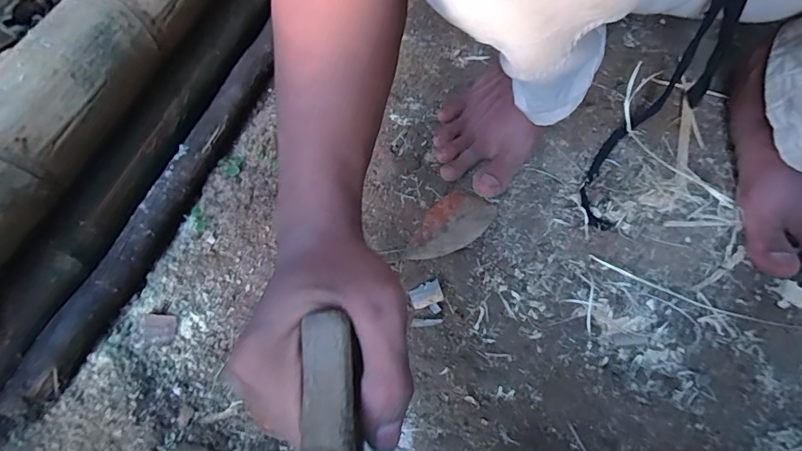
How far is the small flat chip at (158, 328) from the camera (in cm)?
40.2
